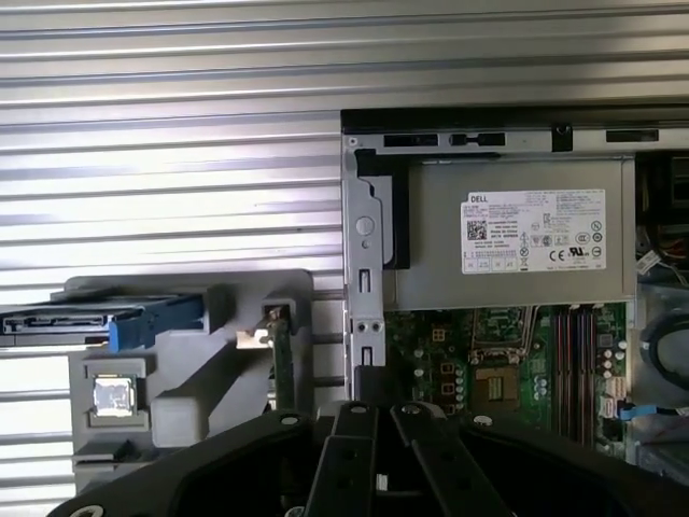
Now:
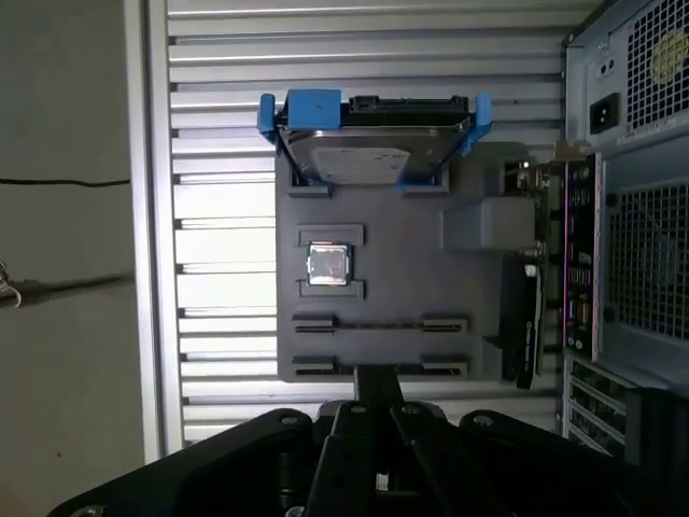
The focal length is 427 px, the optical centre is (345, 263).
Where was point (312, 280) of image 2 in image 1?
[99, 412]
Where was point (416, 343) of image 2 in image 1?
hidden
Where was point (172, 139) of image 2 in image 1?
out of view
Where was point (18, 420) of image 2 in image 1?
out of view
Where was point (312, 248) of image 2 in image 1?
[97, 382]
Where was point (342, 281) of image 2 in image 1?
[128, 412]
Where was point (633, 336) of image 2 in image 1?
hidden
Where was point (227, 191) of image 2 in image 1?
hidden
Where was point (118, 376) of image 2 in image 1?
hidden
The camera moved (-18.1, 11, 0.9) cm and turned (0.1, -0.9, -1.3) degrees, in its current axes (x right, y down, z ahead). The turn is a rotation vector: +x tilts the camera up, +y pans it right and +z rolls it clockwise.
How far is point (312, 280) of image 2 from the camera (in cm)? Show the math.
In image 1: (99, 412)
Lens distortion: small
Corrected for the turn = (99, 412) rotated by (-0.1, 0.9, 1.3) degrees = (104, 406)
Disparity in x = 104 − 312 = -208 px
Pixels from centre = 104 − 345 = -241 px
Depth = (focal length × move right − pixels from centre × move ahead) ÷ disparity = (427 × (-18.1) − (-241) × 0.9) ÷ (-208) = (-7728.7 − (-216.9)) ÷ (-208) = -7511.8 ÷ (-208) = 36.1 cm
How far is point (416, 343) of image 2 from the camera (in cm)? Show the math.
In image 1: hidden, so can't triangulate
Depth ≈ 36.6 cm
